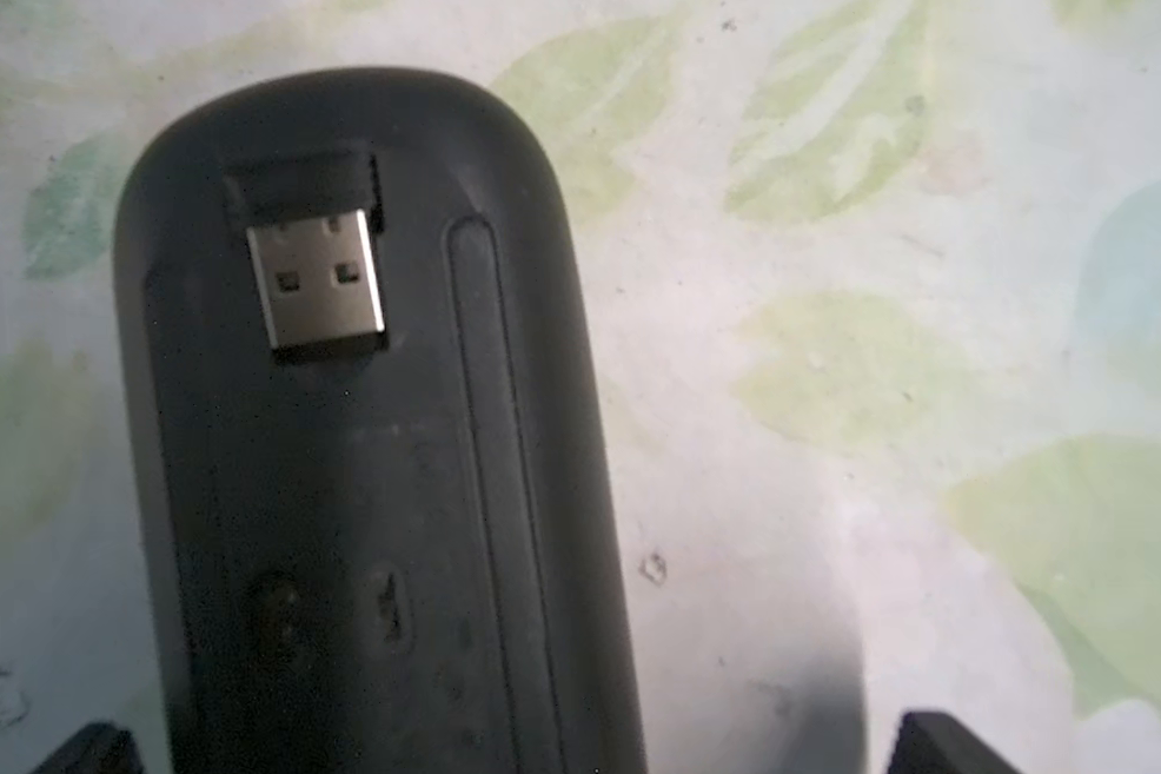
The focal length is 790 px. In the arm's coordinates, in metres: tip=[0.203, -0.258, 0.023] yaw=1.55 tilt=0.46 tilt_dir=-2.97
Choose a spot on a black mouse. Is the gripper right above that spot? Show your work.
Black mouse: at (392, 564)
Going straight down, the gripper lands at: (519, 728)
Error right in the picture ≈ -0.011 m
Error up in the picture ≈ 0.024 m
Picture right, in the arm's axes = (cos(yaw), sin(yaw)) = (cos(1.55), sin(1.55)) = (0.021, 1.000)
Picture up, in the arm's axes = (-sin(yaw), cos(yaw)) = (-1.000, 0.021)
Move = error right * picture right + error up * picture up = -0.011 * (0.021, 1.000) + 0.024 * (-1.000, 0.021) = (-0.024, -0.010) m
New position = tip + move = (0.203, -0.258) + (-0.024, -0.010) = (0.179, -0.268) m
Length of the move = sqrt((-0.024)^2 + (-0.010)^2) = 0.026 m
Lined up (within 0.02 m)? 0.026 >= 0.02, so no
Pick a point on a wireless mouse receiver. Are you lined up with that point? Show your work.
Wireless mouse receiver: at (320, 283)
Going straight down, the gripper lands at: (519, 728)
Error right in the picture ≈ -0.019 m
Error up in the picture ≈ 0.051 m
Picture right, in the arm's axes = (cos(yaw), sin(yaw)) = (cos(1.55), sin(1.55)) = (0.021, 1.000)
Picture up, in the arm's axes = (-sin(yaw), cos(yaw)) = (-1.000, 0.021)
Move = error right * picture right + error up * picture up = -0.019 * (0.021, 1.000) + 0.051 * (-1.000, 0.021) = (-0.051, -0.018) m
New position = tip + move = (0.203, -0.258) + (-0.051, -0.018) = (0.152, -0.276) m
Length of the move = sqrt((-0.051)^2 + (-0.018)^2) = 0.054 m
Lined up (within 0.02 m)? 0.054 >= 0.02, so no
